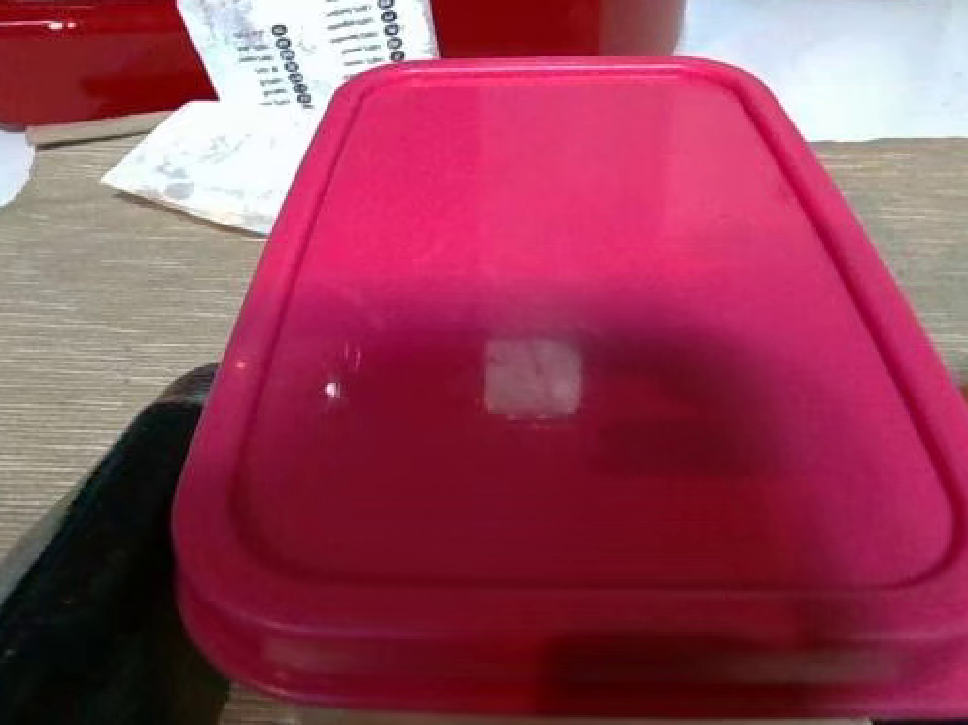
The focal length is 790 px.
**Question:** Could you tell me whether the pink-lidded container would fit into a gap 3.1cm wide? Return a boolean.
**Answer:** false

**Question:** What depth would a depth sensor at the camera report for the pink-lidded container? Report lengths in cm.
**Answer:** 6.3cm

